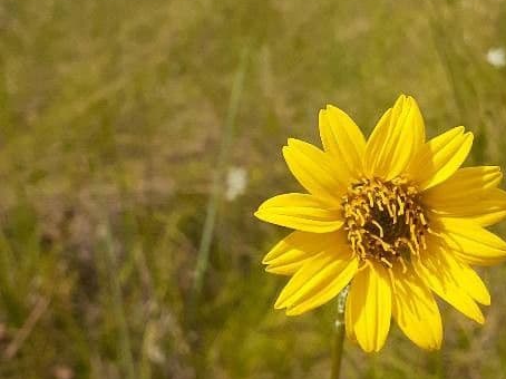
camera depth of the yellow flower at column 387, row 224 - 9.5 inches
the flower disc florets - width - 0.8 inches
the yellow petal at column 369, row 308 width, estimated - 0.4 inches
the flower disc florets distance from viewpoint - 9.5 inches
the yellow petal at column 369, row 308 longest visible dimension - 0.7 inches
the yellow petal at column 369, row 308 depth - 9.1 inches
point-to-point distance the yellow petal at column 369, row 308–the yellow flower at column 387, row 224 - 0.8 inches
